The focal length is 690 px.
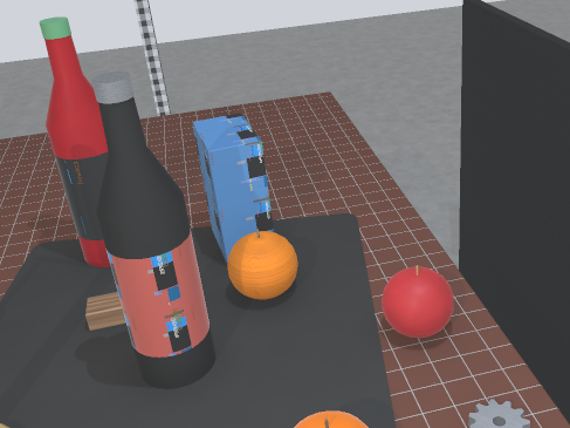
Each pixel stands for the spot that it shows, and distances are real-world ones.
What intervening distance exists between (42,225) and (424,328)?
1.963ft

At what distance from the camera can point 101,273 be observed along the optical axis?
2.910ft

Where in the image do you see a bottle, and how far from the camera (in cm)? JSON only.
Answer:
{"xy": [150, 248], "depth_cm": 61.1}

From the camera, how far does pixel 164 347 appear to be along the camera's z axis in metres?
0.66

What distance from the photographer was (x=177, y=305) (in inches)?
25.44

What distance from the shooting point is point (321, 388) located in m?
0.66

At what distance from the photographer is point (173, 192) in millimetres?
617

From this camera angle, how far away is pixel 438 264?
82.0 cm

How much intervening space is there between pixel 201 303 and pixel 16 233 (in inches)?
17.53

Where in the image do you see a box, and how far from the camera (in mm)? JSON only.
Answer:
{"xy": [233, 178], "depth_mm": 814}

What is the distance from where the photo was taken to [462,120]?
4.868 ft

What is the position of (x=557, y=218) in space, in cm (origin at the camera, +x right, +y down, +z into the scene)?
(46.3, 0.8, 113.2)

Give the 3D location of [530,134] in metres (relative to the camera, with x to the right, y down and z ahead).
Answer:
(0.432, -0.140, 1.176)

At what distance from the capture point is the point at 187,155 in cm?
118.9
